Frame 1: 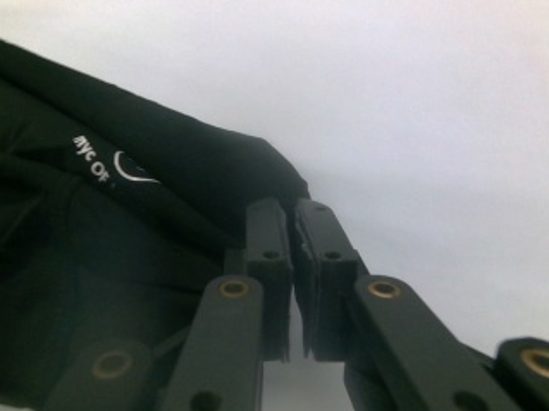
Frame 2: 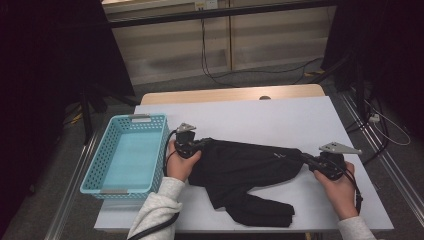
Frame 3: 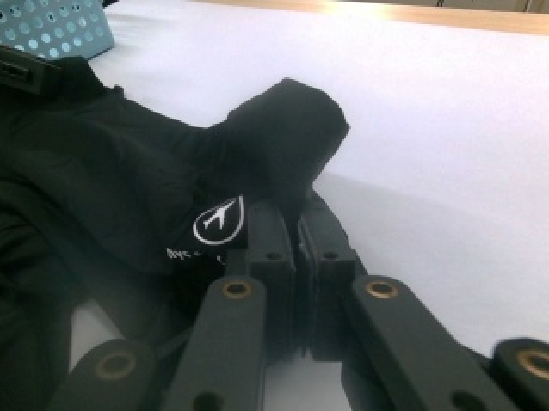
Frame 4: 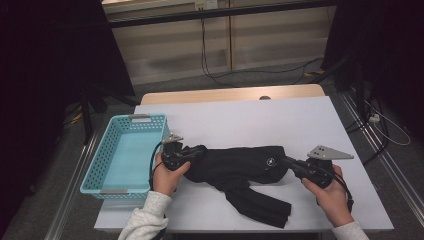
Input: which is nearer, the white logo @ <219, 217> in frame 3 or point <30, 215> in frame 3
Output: The white logo @ <219, 217> in frame 3
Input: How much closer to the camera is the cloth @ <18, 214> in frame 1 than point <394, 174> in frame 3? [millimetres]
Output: 67mm
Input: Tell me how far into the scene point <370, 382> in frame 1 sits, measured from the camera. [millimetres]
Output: About 67mm
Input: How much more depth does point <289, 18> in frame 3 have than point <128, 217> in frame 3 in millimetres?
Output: About 241mm
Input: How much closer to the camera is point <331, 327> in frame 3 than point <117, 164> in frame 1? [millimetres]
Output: 78mm
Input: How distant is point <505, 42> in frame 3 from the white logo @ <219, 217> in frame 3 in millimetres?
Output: About 307mm
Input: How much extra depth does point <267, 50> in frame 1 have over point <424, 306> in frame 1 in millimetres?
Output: About 163mm
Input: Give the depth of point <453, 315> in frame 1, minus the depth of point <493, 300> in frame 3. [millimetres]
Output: -37mm
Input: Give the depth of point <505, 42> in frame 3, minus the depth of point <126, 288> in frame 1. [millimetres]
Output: 188mm
